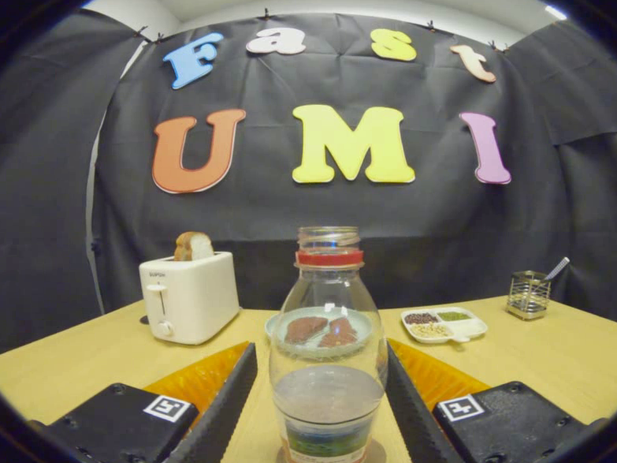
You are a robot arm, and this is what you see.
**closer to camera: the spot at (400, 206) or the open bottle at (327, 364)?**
The open bottle at (327, 364)

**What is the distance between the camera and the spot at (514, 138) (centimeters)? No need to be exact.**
68cm

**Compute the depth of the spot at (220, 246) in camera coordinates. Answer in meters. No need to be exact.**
0.67m

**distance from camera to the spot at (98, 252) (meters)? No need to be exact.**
0.67m

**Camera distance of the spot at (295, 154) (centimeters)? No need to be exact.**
69cm

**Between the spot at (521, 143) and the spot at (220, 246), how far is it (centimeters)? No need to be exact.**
114cm

